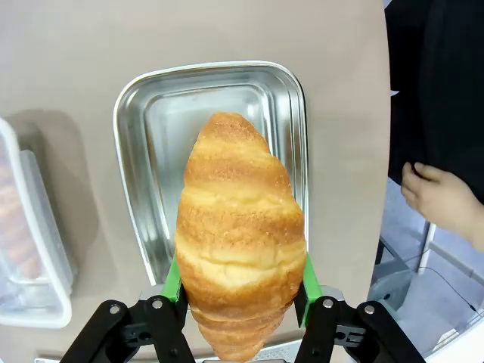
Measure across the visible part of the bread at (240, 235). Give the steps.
Physical size ≈ 5.5 cm
Endpoints: (175, 239), (303, 233)
Apparent size = sqrt((303 - 175)^2 + (239 - 233)^2) = 128 px
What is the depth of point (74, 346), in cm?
7.4
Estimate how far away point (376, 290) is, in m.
0.977
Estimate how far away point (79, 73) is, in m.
0.188
